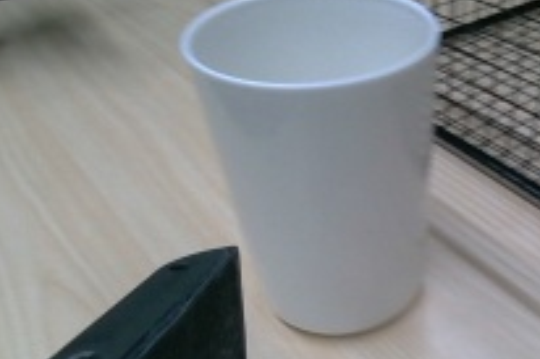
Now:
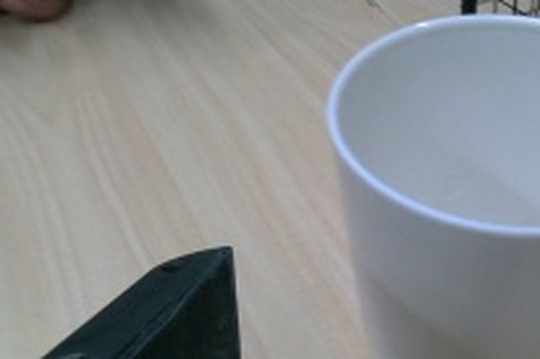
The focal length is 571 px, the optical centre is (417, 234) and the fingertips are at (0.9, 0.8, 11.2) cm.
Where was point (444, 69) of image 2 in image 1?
[282, 29]
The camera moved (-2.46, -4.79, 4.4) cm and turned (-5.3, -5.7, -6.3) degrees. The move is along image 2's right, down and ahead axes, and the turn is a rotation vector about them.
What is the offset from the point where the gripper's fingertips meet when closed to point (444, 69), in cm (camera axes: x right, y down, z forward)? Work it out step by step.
Match in image 1: (282, 29)
Lens distortion: small
Corrected for the turn = (282, 29) rotated by (5.3, 5.7, 6.3) degrees = (363, -40)
Disparity in y = -40 - 69 = -109 px
Pixels from centre = -40 - 234 = -274 px
Depth = (focal length * move down - pixels from centre * move ahead) / disparity = (571 * (-4.79) - (-274) * 4.4) / (-109) = (-2735.09 - (-1205.6)) / (-109) = -1529.49 / (-109) = 14.0 cm
Right of the camera = (x - centre x) * depth / focal length = (444 - 417) * 14.0 / 571 = 0.7 cm
Down from the camera = (y - centre y) * depth / focal length = (69 - 234) * 14.0 / 571 = -4.0 cm
From the fingertips = (right, down, depth) - fingertips = (0.7, -4.0, 14.0) - (0.9, 0.8, 11.2) = (-0.2, -4.8, 2.8) cm
Is that point where the fingertips would close? no
